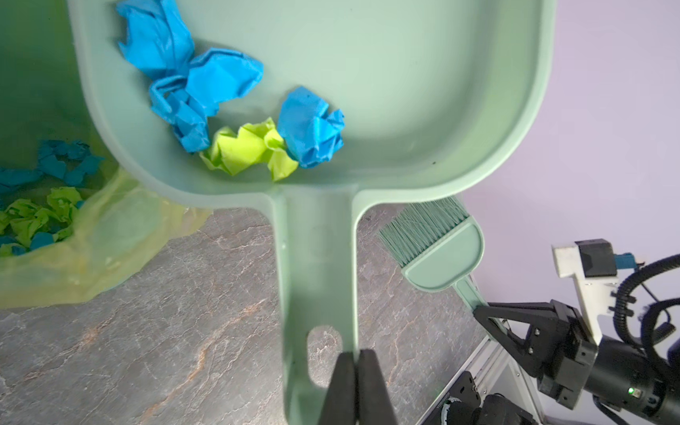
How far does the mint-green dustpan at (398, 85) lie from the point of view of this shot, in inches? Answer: Somewhere near 4.6 in.
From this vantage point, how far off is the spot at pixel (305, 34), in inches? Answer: Looks like 4.6 in.
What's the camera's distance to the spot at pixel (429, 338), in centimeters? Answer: 54.5 cm from the camera.
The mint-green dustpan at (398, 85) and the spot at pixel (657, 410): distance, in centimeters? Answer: 34.9 cm or so.
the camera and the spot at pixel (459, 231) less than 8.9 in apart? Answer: no
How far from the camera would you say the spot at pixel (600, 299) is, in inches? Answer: Somewhere near 10.0 in.
